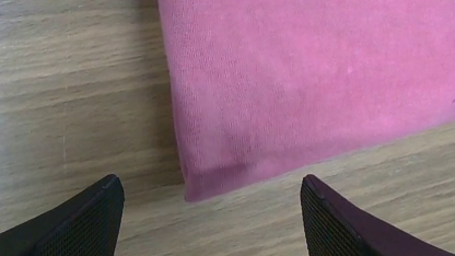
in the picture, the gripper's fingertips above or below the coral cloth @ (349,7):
below
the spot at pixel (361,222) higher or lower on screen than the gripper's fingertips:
lower
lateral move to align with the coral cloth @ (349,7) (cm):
5.7 right
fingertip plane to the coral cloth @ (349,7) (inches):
2.8
